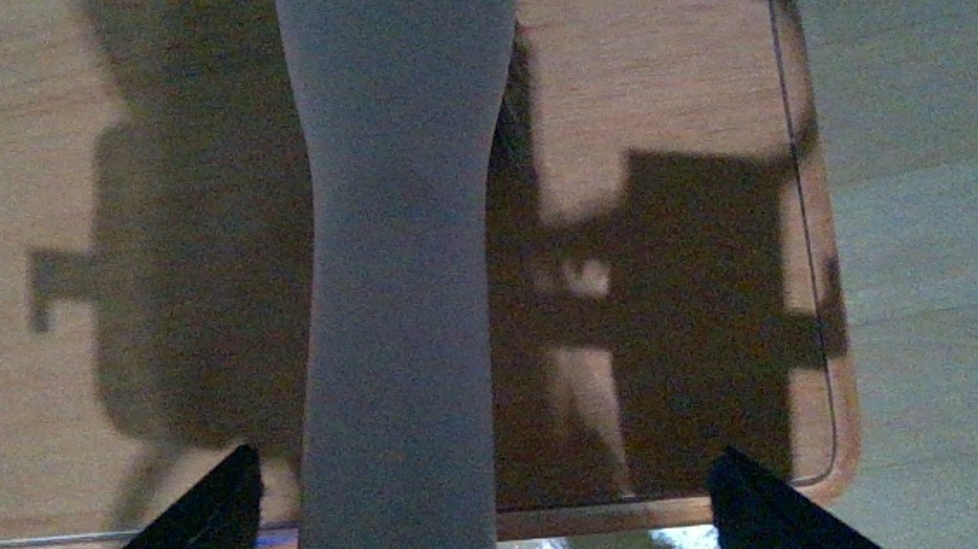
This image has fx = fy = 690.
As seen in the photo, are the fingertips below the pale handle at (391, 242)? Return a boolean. true
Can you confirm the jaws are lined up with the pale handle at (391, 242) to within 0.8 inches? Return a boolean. false
